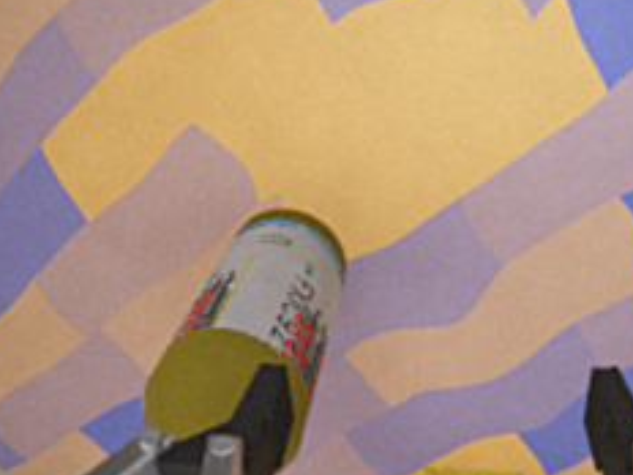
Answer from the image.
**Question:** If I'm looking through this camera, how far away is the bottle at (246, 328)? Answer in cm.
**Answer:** 26.3cm.

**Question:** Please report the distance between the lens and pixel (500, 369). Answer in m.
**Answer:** 0.387m.

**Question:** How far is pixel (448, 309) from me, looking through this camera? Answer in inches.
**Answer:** It's about 14.7in away.

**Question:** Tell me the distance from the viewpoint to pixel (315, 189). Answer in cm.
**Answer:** Depth: 35.6cm.

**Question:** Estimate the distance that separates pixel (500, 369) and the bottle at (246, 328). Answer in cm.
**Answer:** It's about 18.9cm.

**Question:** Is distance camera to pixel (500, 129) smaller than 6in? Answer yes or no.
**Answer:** No.

